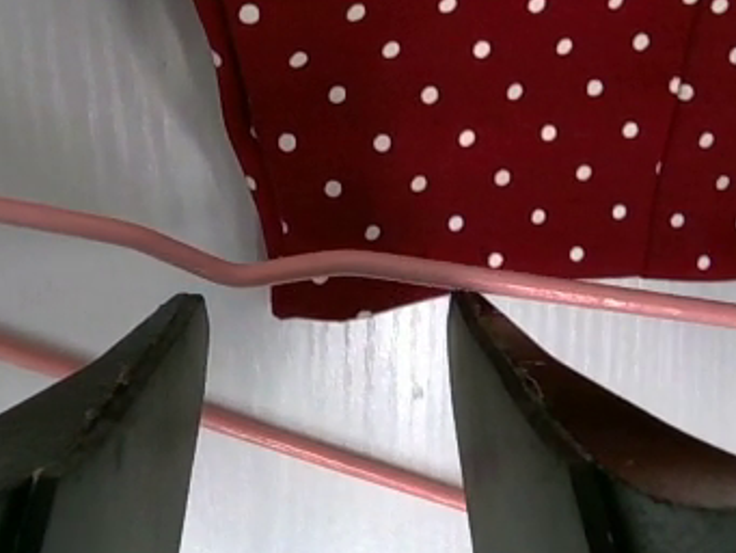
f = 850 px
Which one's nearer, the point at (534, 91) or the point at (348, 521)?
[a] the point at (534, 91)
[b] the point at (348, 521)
a
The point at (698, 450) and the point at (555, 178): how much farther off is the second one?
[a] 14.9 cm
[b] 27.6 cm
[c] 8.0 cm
c
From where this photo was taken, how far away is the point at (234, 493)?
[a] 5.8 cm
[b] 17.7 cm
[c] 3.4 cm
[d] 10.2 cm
b
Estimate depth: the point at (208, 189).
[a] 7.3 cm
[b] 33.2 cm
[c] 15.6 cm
c
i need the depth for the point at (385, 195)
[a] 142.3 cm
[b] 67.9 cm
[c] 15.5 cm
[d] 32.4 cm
c
